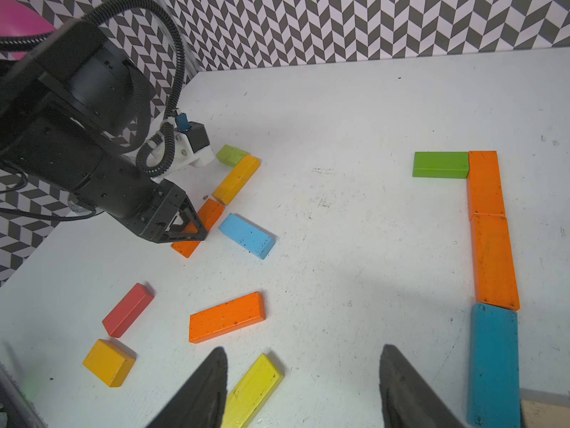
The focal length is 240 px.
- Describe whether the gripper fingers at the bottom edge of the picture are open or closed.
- The gripper fingers are open, with a wide gap between them.
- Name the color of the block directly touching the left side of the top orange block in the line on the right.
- green
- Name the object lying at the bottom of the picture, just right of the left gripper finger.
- a yellow block
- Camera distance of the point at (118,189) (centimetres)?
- It's about 25.3 cm away.
